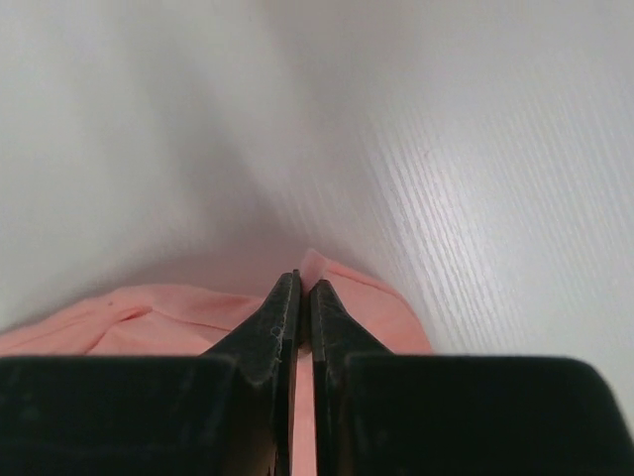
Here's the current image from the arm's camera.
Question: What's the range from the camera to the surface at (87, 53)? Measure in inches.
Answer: 8.1 in

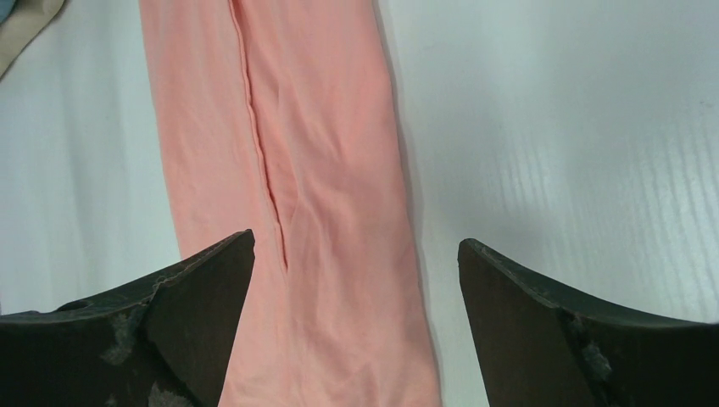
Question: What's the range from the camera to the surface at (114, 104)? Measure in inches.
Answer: 14.7 in

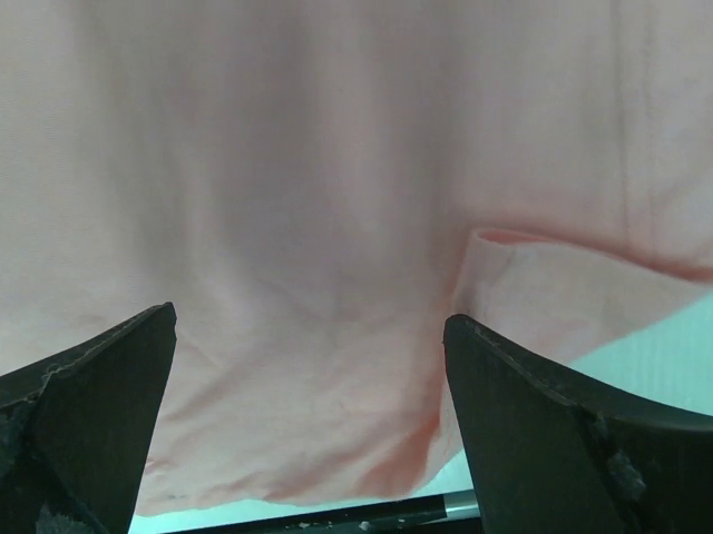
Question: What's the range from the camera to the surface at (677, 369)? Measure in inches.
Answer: 7.3 in

